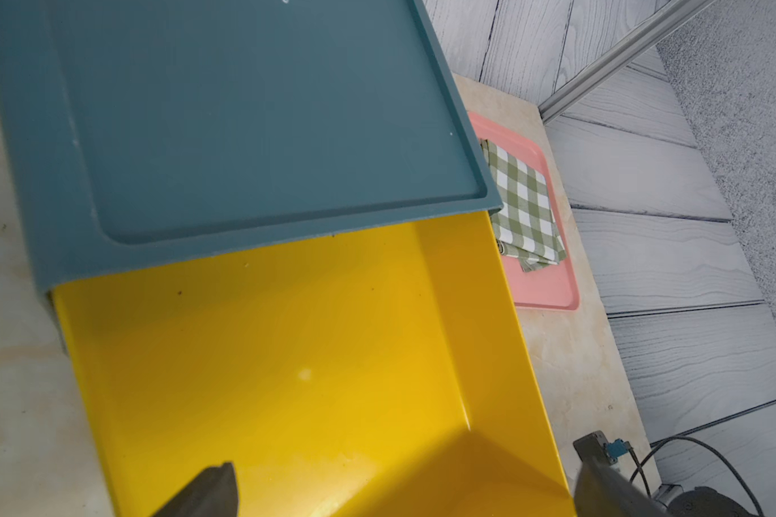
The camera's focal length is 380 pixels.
The straight-line distance between the gripper tips and the yellow drawer seen at (x=311, y=373) is 10.5 cm.
